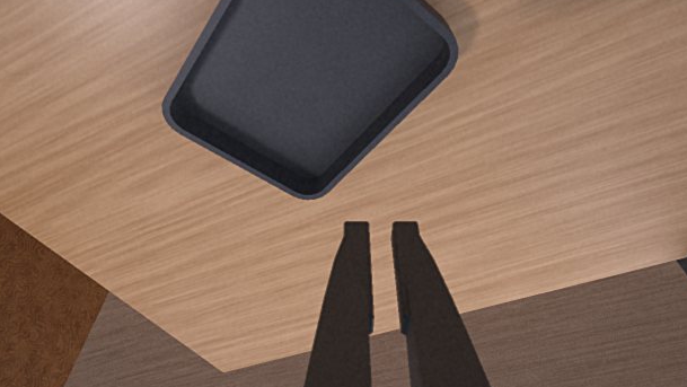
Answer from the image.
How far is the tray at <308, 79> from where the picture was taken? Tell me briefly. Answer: I'd say 22.5cm.
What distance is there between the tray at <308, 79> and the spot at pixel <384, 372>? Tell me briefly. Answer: 203.4cm or so.
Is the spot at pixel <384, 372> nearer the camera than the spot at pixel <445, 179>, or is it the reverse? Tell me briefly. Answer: The spot at pixel <445, 179> is closer.
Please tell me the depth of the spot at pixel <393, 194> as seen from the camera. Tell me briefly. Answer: Around 28.4cm.
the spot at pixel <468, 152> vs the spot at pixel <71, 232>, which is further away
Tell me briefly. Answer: The spot at pixel <71, 232> lies farther out.
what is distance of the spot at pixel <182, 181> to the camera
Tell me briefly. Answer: Its depth is about 27.4cm.
